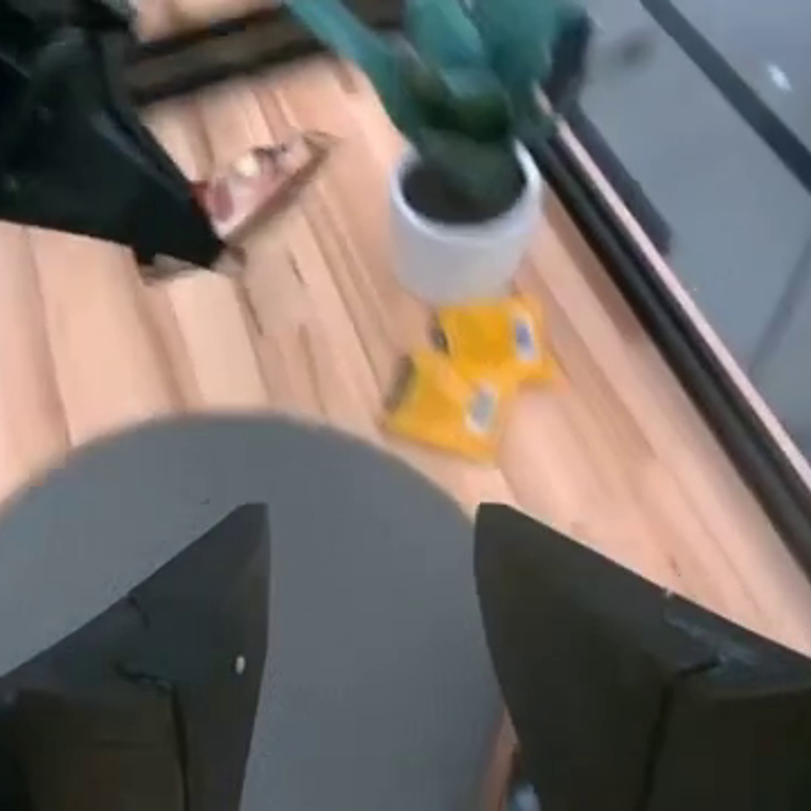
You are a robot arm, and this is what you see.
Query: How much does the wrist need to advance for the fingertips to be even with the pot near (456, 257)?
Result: 36.8 cm
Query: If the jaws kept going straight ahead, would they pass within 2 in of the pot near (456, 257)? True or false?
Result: False
